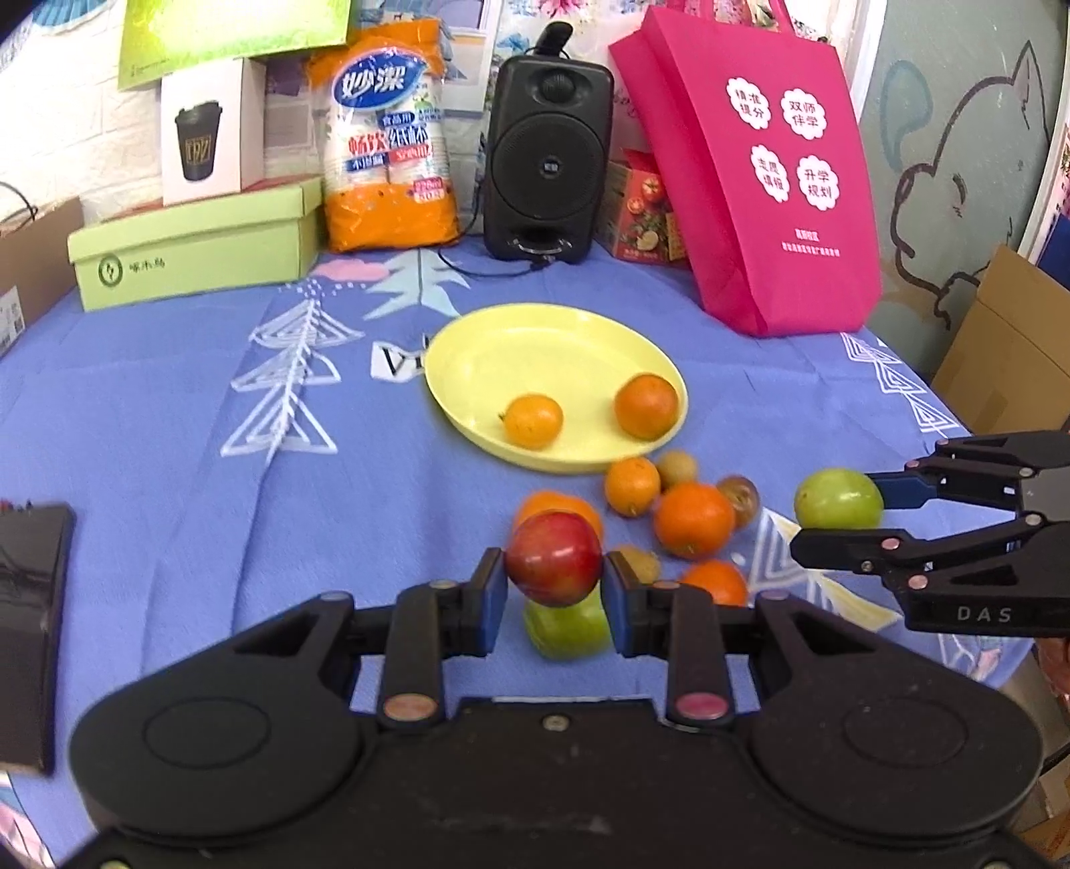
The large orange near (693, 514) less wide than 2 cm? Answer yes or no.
No.

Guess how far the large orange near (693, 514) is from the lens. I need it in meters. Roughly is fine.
Its depth is about 0.24 m.

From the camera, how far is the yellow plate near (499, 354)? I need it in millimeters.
It's about 388 mm away.

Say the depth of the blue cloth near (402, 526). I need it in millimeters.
Looks like 249 mm.

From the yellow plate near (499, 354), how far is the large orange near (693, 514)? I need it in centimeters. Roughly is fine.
21 cm

